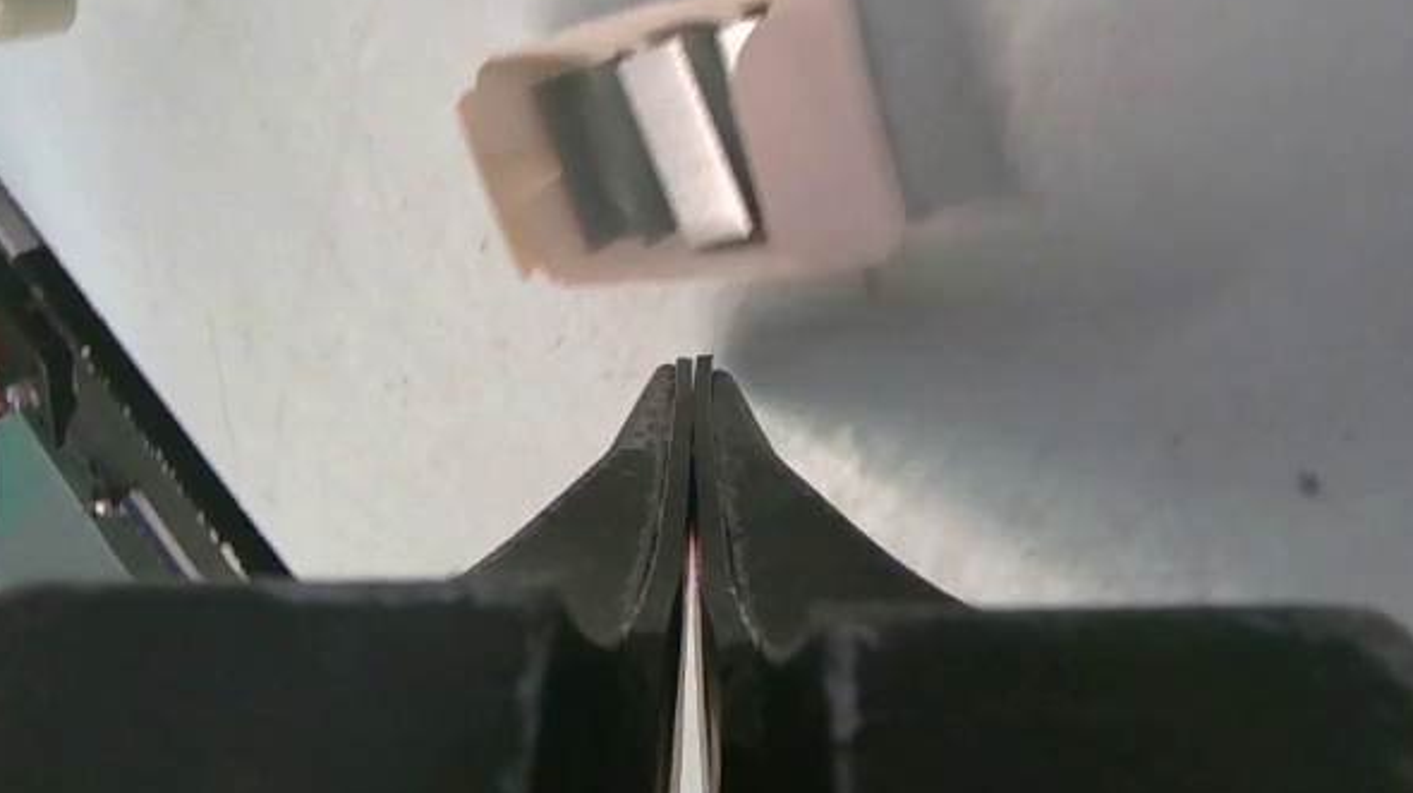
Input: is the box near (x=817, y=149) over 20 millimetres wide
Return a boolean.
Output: true
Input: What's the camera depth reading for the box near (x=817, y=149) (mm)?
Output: about 117 millimetres
